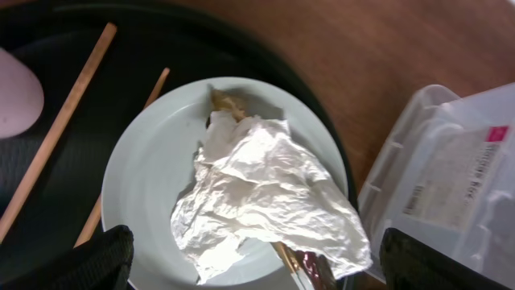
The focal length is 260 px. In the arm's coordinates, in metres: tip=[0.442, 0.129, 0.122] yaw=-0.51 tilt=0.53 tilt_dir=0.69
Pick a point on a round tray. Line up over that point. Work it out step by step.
Round tray: at (169, 36)
Going straight down, the gripper lands at: (227, 200)
Offset right in the picture ~ -0.047 m
Offset up in the picture ~ 0.129 m
Picture right, in the arm's axes = (cos(yaw), sin(yaw)) = (cos(-0.51), sin(-0.51)) = (0.873, -0.488)
Picture up, in the arm's axes = (-sin(yaw), cos(yaw)) = (0.488, 0.873)
Move = offset right * picture right + offset up * picture up = -0.047 * (0.873, -0.488) + 0.129 * (0.488, 0.873) = (0.022, 0.136) m
New position = tip + move = (0.442, 0.129) + (0.022, 0.136) = (0.464, 0.265) m
Length of the move = sqrt(0.022**2 + 0.136**2) = 0.138 m
Lined up already (within 0.02 m)? 0.138 >= 0.02, so no
